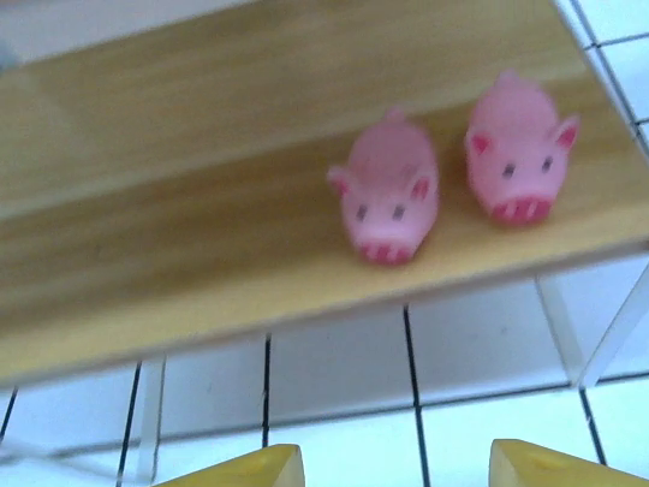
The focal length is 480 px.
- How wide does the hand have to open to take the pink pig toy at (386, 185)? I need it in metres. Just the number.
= 0.039
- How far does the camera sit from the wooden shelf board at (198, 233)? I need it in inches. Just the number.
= 7.1
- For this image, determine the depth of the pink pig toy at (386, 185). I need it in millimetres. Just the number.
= 142
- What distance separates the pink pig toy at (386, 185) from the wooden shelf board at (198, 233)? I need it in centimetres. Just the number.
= 8.1
